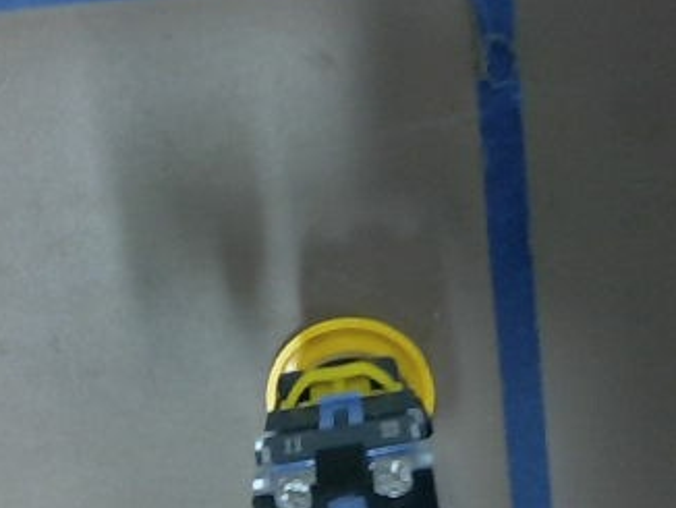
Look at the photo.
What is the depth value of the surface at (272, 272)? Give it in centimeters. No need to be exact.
21
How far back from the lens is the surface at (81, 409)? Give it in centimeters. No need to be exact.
22
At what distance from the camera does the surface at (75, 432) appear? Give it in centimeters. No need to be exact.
22
